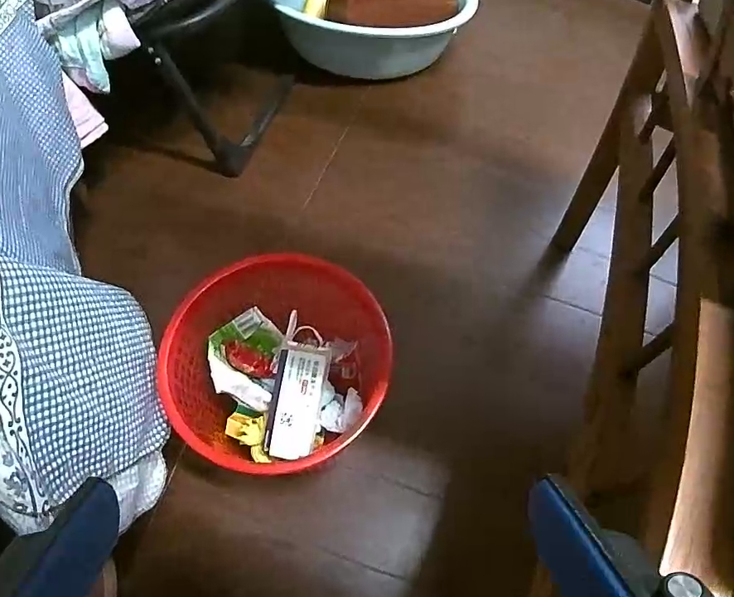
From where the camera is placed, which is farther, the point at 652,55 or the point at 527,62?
the point at 527,62

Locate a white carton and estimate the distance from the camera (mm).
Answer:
(296,400), 461 mm

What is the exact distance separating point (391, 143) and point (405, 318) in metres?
0.320

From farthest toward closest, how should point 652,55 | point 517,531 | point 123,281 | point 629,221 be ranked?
point 123,281, point 517,531, point 652,55, point 629,221

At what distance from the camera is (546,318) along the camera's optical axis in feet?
2.145

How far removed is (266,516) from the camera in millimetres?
533

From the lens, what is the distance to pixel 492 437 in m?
0.577

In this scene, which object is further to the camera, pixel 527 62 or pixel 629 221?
pixel 527 62

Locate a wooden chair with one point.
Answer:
[703, 354]

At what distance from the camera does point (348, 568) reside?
505mm

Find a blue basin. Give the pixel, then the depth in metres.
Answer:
[372,55], 0.803 metres

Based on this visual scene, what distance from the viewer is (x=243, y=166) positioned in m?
0.789

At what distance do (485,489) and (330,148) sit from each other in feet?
1.851

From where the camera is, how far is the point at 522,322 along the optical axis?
2.132ft

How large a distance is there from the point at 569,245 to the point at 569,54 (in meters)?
0.544

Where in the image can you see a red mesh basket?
(191, 355)

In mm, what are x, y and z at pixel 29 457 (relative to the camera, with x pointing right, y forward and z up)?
(-222, 271, -102)

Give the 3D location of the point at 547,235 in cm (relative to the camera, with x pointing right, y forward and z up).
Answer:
(26.6, 71.9, 9.5)

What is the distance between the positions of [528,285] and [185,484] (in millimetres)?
512

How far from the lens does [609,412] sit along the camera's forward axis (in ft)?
0.939

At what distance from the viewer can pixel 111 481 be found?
36.6 centimetres
